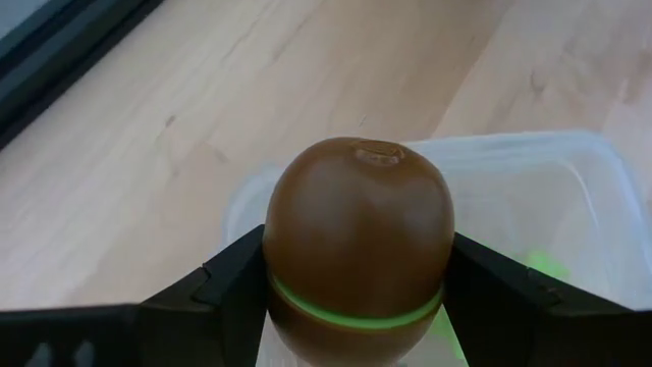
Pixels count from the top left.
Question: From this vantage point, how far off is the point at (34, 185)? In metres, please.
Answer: The point at (34, 185) sits 0.144m from the camera.

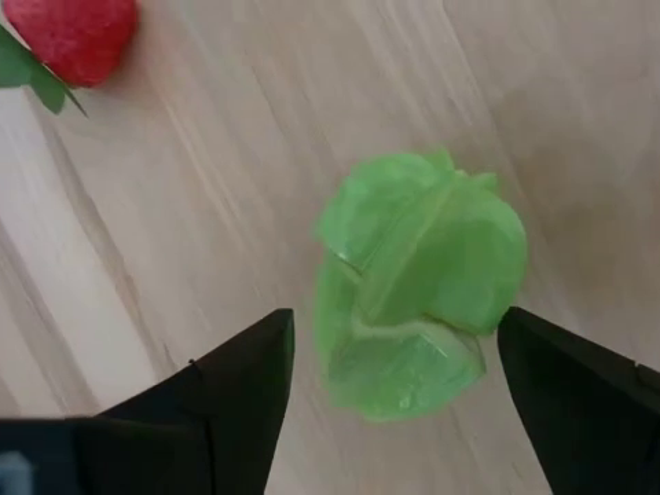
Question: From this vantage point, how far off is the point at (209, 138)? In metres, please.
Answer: The point at (209, 138) sits 0.150m from the camera.

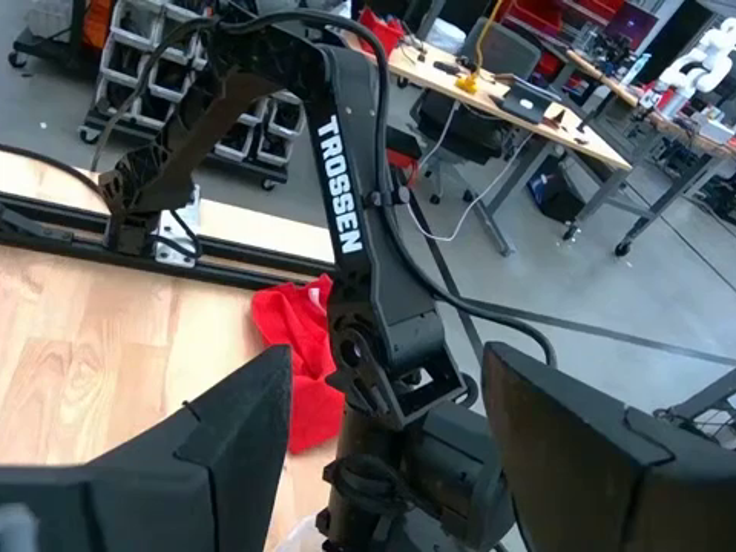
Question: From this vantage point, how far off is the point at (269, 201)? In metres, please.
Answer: The point at (269, 201) sits 2.356m from the camera.

